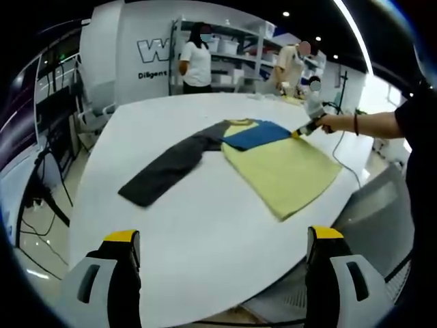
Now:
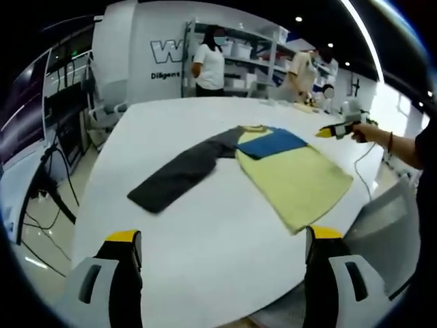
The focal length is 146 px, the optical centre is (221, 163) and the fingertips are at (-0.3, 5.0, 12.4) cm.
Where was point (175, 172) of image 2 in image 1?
[162, 168]
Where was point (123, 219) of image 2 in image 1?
[115, 215]
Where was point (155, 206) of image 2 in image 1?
[144, 200]
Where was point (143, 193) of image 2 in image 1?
[133, 189]
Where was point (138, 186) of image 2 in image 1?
[128, 182]
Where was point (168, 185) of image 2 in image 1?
[156, 180]
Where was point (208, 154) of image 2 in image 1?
[194, 148]
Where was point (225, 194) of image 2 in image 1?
[211, 185]
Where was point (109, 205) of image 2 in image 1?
[101, 203]
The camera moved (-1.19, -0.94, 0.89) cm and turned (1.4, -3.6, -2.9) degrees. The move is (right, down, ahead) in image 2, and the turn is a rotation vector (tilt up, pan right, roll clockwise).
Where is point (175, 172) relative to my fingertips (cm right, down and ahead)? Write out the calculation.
Same point in image 1: (162, 168)
Lens distortion: small
With the camera's turn undone = (162, 168) rotated by (-1.4, 3.6, 2.9) degrees = (172, 169)
Disparity in x = 172 − 175 = -3 px, too small to triangulate
Depth ≈ 31.8 cm
Right of the camera ≈ -10.5 cm
Down from the camera ≈ 2.0 cm
From the fingertips = (right, down, depth) − fingertips = (-10.5, 2.0, 31.8) − (-0.3, 5.0, 12.4) = (-10.2, -3.0, 19.4) cm
Is that point where the fingertips would close? no
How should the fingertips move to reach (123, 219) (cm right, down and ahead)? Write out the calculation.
Same point in image 1: (115, 215)
Lens distortion: too large to triangulate
Depth ≈ 20.4 cm
Right of the camera ≈ -17.7 cm
Down from the camera ≈ 9.9 cm
From the fingertips = (right, down, depth) − fingertips = (-17.7, 9.9, 20.4) − (-0.3, 5.0, 12.4) = (-17.4, 4.9, 8.0) cm
Is that point where the fingertips would close? no
